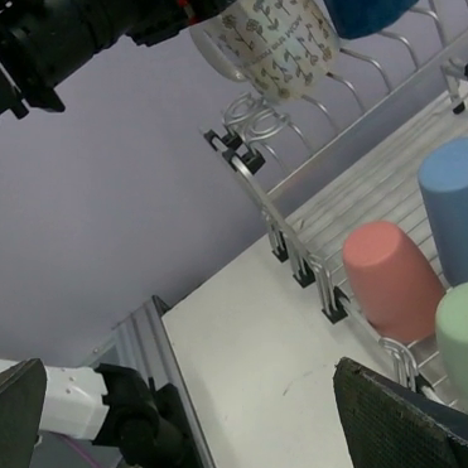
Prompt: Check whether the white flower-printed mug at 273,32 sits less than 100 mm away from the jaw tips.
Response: No

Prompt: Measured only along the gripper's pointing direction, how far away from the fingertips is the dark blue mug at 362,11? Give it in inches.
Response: ~15.3 in

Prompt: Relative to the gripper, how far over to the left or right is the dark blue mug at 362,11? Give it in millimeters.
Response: 151 mm right

